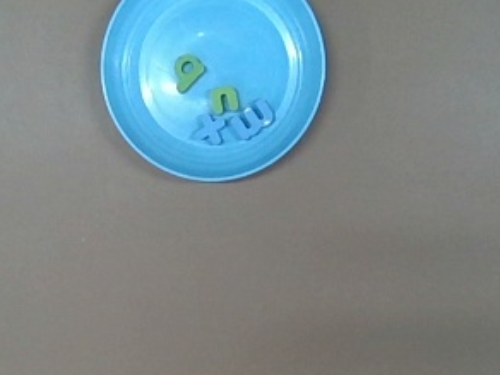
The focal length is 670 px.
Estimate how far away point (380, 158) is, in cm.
61.9
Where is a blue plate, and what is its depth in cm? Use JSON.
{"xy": [139, 95], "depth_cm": 60.6}
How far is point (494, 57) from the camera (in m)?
0.60
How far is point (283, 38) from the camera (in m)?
0.59
